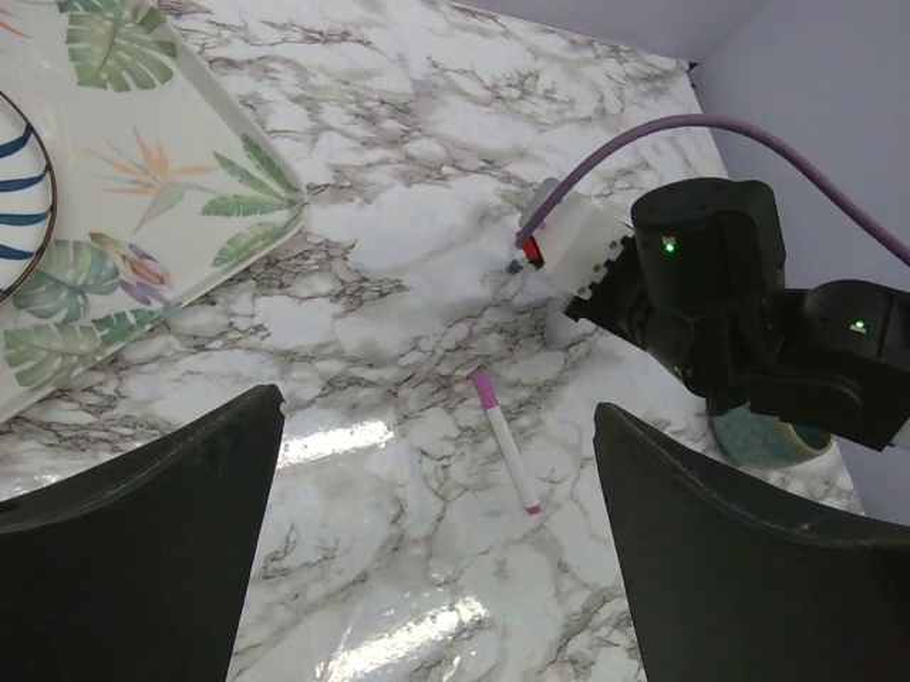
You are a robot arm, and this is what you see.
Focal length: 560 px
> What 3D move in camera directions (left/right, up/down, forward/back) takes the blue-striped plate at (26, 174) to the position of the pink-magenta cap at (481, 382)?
Right: 28 centimeters; down: 13 centimeters; forward: 14 centimeters
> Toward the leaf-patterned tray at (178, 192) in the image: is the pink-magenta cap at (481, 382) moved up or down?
Up
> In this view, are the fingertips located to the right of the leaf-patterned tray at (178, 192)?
Yes
